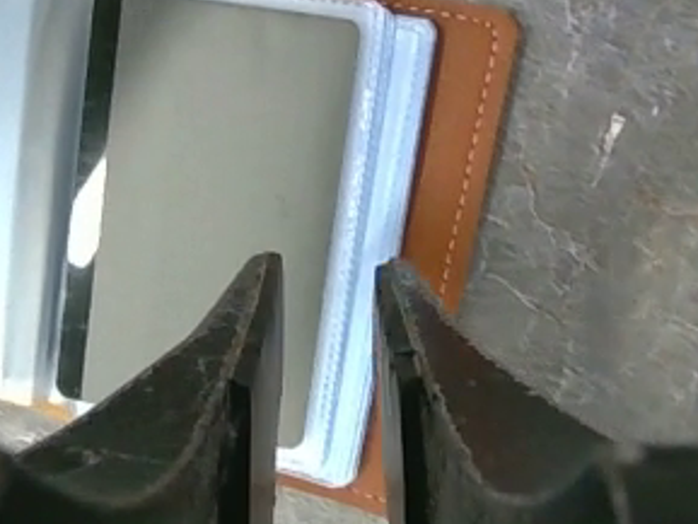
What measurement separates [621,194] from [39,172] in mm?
117

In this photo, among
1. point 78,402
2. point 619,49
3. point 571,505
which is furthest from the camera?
point 78,402

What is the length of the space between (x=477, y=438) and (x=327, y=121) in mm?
110

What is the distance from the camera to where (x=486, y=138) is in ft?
0.59

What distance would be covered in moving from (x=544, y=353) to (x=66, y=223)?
10.1 centimetres

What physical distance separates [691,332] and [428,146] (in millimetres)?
61

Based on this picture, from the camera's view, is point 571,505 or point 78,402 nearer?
point 571,505

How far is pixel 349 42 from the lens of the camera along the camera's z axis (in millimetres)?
178

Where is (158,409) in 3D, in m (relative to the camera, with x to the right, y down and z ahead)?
(-0.018, 0.013, 0.089)

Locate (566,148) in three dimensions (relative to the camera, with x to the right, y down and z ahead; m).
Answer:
(0.042, -0.022, 0.180)

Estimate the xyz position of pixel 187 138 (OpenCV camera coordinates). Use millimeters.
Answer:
(-32, -25, 187)

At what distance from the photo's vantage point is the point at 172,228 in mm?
191

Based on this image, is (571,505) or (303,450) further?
(303,450)

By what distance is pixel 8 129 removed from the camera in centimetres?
19.5

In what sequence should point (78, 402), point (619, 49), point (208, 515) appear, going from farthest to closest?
point (78, 402), point (619, 49), point (208, 515)

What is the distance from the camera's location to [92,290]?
19.7 cm

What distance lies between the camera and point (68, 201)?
0.20 m

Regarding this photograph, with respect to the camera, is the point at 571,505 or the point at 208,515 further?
the point at 208,515

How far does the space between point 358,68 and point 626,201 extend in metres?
0.06

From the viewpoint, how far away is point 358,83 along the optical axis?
17.8 centimetres

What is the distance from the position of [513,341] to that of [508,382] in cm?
9.5

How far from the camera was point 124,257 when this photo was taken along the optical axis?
19.4 centimetres

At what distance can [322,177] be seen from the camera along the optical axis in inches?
7.24
